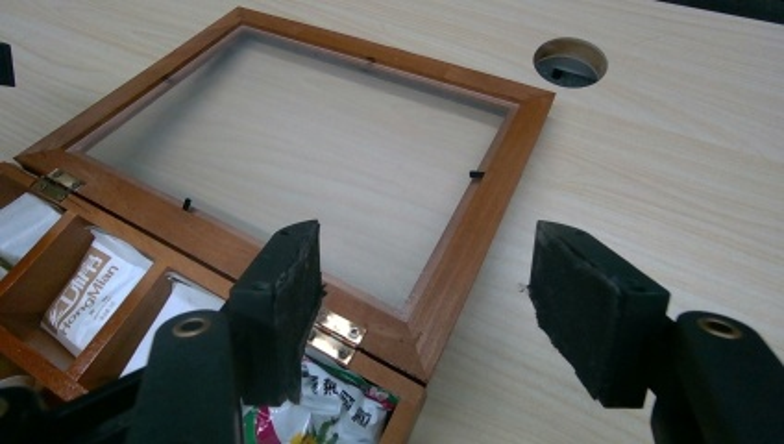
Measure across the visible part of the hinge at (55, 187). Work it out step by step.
True span ≈ 1.7 cm
Opposite edges: (49, 199), (65, 172)
Span in pixels = √((65 − 49)² + (199 − 172)²) = 31 px
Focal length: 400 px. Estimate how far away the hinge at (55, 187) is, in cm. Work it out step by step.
Distance from the camera = focal length × true span / span in pixels = 400 × 1.7 / 31 = 21.9 cm
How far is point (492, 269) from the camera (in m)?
0.22
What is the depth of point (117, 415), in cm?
6.3
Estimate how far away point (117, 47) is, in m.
0.34
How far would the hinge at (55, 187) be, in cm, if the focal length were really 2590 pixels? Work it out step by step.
Distance from the camera = focal length × true span / span in pixels = 2590 × 1.7 / 31 = 142.0 cm
